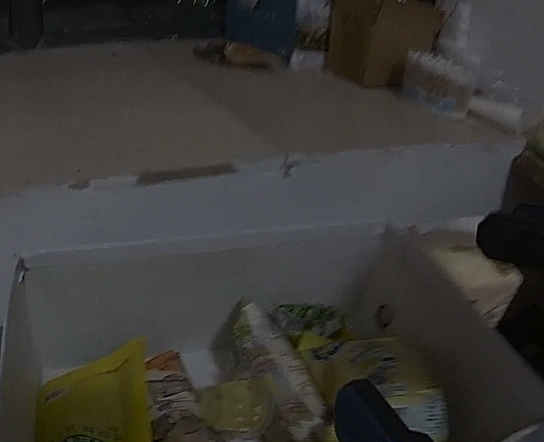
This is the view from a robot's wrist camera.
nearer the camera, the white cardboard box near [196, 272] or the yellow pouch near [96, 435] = yellow pouch
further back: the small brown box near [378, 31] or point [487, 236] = small brown box near [378, 31]
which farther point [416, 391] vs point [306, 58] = point [306, 58]
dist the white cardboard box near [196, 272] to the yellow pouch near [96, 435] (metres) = 0.14
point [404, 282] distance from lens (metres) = 0.36
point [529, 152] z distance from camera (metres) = 0.67
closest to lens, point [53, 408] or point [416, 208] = point [53, 408]
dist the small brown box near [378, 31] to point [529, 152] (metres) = 0.31
